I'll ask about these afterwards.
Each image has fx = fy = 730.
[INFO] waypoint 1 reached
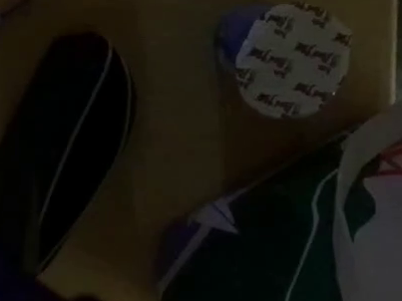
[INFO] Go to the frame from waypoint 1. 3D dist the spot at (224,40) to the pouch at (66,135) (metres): 0.171
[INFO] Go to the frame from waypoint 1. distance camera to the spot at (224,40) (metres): 0.618
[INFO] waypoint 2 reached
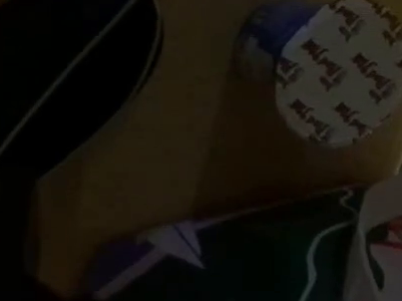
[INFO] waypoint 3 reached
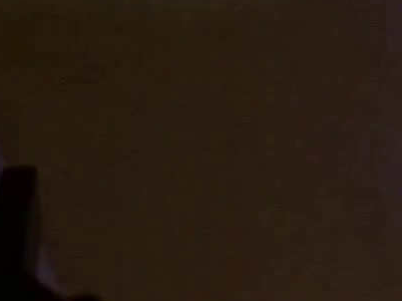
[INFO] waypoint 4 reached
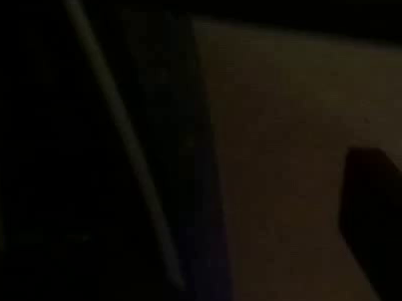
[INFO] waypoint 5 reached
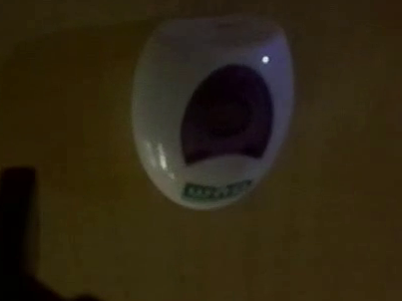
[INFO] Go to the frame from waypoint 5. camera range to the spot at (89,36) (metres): 0.179
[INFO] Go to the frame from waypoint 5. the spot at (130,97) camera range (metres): 0.191
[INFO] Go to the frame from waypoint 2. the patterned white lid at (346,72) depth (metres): 0.474
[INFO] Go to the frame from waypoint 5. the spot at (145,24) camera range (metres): 0.181
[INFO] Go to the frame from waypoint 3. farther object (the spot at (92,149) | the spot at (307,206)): spot at (307,206)
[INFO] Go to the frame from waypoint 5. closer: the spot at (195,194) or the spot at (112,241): spot at (195,194)
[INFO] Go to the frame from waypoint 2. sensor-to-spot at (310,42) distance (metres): 0.456
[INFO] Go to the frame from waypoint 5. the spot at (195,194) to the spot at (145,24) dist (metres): 0.044
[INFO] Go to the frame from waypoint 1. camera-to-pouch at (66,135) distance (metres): 0.525
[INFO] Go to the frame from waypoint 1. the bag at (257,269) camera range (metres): 0.620
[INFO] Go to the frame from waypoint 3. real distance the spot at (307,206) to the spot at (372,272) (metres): 0.042
